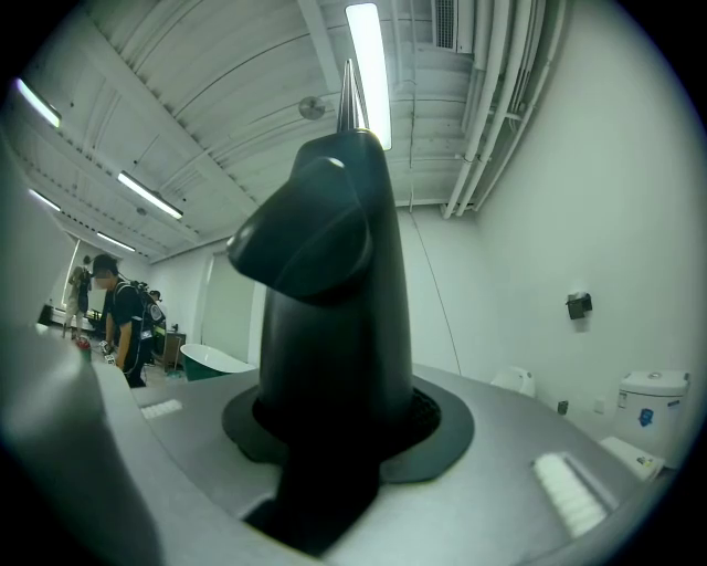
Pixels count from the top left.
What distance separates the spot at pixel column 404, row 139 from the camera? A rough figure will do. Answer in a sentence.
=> From the lens, the spot at pixel column 404, row 139 is about 1.4 m away.
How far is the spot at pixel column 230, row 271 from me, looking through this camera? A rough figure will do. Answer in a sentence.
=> The depth of the spot at pixel column 230, row 271 is 2.7 m.
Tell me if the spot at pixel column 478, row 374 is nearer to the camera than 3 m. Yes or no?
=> yes
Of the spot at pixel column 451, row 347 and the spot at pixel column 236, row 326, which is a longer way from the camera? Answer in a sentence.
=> As for the spot at pixel column 451, row 347 and the spot at pixel column 236, row 326, the farther away is the spot at pixel column 236, row 326.
